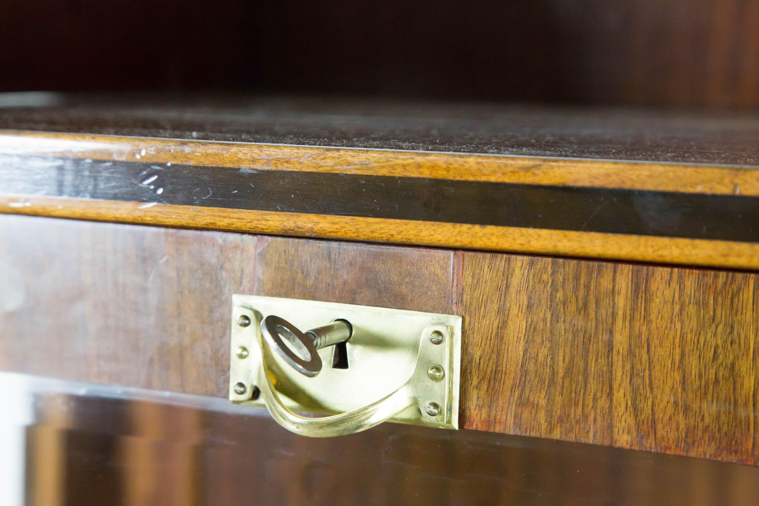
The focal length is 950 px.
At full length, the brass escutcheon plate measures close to 8.9 centimetres.
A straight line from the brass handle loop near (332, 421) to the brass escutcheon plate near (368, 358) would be 3.5 centimetres long.
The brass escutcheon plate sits 37.0 centimetres from the camera.
